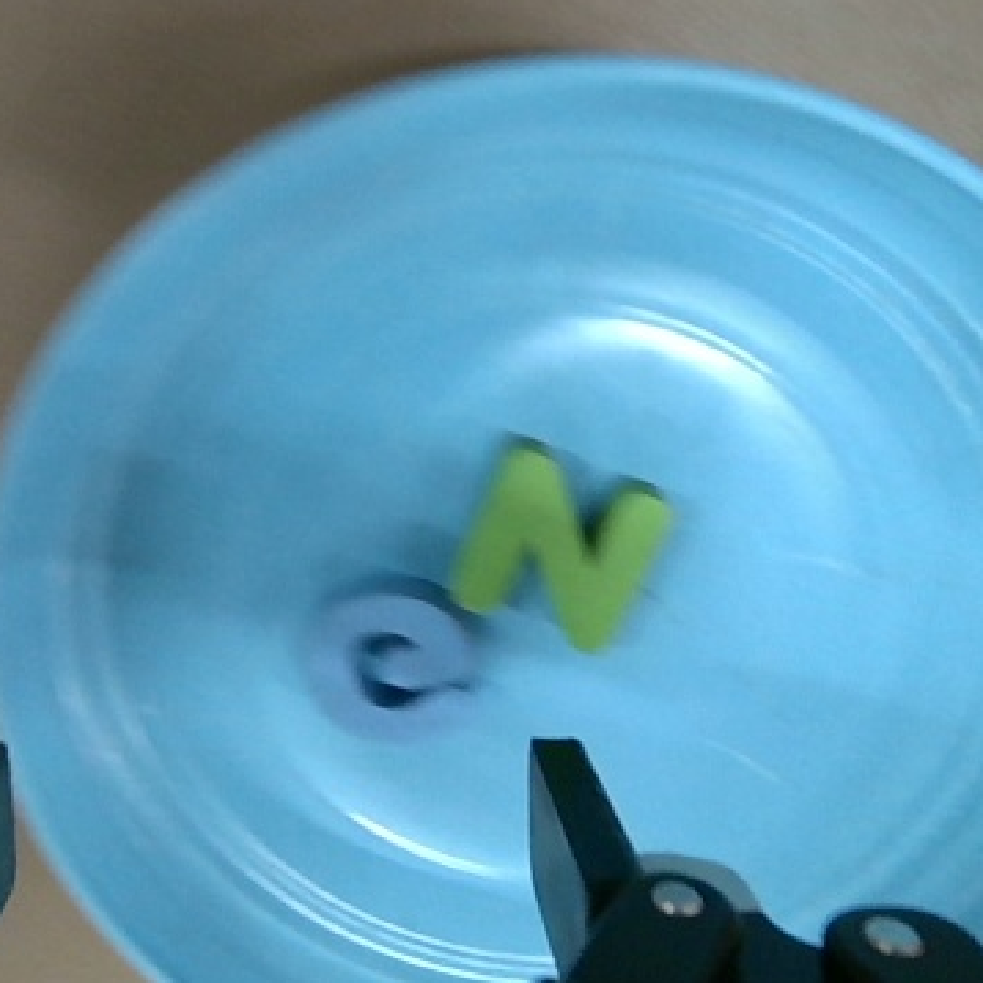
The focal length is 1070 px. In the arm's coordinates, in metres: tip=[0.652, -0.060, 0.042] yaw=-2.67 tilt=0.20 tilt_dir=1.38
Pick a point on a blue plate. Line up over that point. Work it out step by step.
Blue plate: pixel (901, 671)
Going straight down, the gripper lands at: (301, 661)
Error right in the image ≈ 0.106 m
Error up in the image ≈ 0.002 m
Image right, in the arm's axes = (cos(yaw), sin(yaw)) = (cos(-2.67), sin(-2.67)) = (-0.891, -0.454)
Image up, in the arm's axes = (-sin(yaw), cos(yaw)) = (0.454, -0.891)
Move = error right × image right + error up × image up = 0.106 × (-0.891, -0.454) + 0.002 × (0.454, -0.891) = (-0.094, -0.050) m
New position = tip + move = (0.652, -0.060) + (-0.094, -0.050) = (0.558, -0.110) m
Length of the move = √((-0.094)² + (-0.050)²) = 0.106 m
Lined up before the move (within 0.02 m)? 0.106 ≥ 0.02, so no
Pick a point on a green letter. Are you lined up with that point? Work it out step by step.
Green letter: pixel (531, 520)
Going straight down, the gripper lands at: (301, 661)
Error right in the image ≈ 0.040 m
Error up in the image ≈ 0.030 m
Image right, in the arm's axes = (cos(yaw), sin(yaw)) = (cos(-2.67), sin(-2.67)) = (-0.891, -0.454)
Image up, in the arm's axes = (-sin(yaw), cos(yaw)) = (0.454, -0.891)
Move = error right × image right + error up × image up = 0.040 × (-0.891, -0.454) + 0.030 × (0.454, -0.891) = (-0.022, -0.045) m
New position = tip + move = (0.652, -0.060) + (-0.022, -0.045) = (0.630, -0.105) m
Length of the move = √((-0.022)² + (-0.045)²) = 0.050 m
Lined up (within 0.02 m)? 0.050 ≥ 0.02, so no
